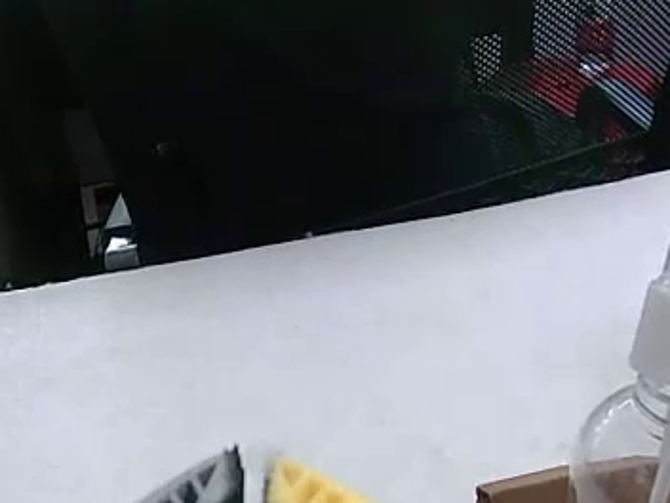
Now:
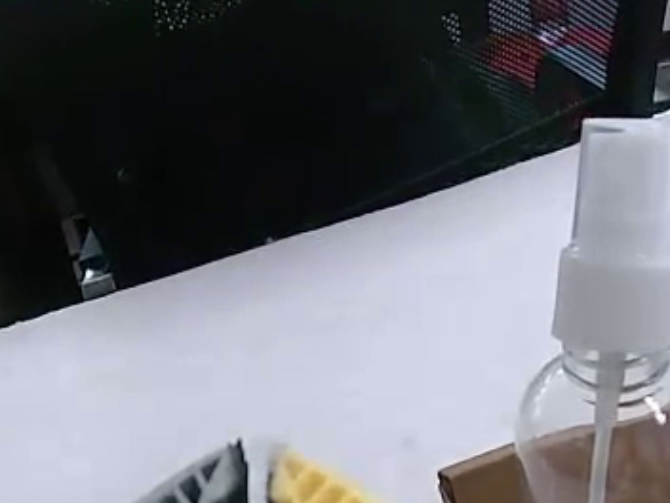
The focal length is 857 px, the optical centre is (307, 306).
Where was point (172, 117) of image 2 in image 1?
[219, 99]
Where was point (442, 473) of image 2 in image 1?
[481, 489]
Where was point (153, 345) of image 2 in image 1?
[181, 324]
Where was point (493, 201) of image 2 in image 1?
[537, 224]
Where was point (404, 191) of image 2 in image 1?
[438, 203]
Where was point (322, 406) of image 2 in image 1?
[348, 406]
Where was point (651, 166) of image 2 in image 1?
out of view
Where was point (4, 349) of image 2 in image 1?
[29, 309]
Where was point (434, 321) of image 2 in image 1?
[468, 336]
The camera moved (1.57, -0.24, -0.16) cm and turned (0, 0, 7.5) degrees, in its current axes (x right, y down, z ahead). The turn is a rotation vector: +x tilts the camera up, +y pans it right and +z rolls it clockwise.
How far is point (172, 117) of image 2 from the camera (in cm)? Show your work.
In image 1: (219, 99)
Lens distortion: small
Corrected for the turn = (219, 99) rotated by (0, 0, -7.5) degrees = (193, 112)
Disparity in x = 193 − 172 = 21 px
Pixels from centre = 193 − 307 = -114 px
Depth = (focal length × move right − pixels from centre × move ahead) / disparity = (857 × 1.57 − (-114) × (-0.16)) / 21 = (1345.49 − 18.24) / 21 = 1327.25 / 21 = 63.2 cm
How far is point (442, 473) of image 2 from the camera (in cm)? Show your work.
In image 1: (481, 489)
Lens distortion: small
Corrected for the turn = (481, 489) rotated by (0, 0, -7.5) degrees = (503, 465)
Disparity in x = 503 − 442 = 61 px
Pixels from centre = 503 − 307 = 196 px
Depth = (focal length × move right − pixels from centre × move ahead) / disparity = (857 × 1.57 − 196 × (-0.16)) / 61 = (1345.49 − (-31.36)) / 61 = 1376.85 / 61 = 22.6 cm
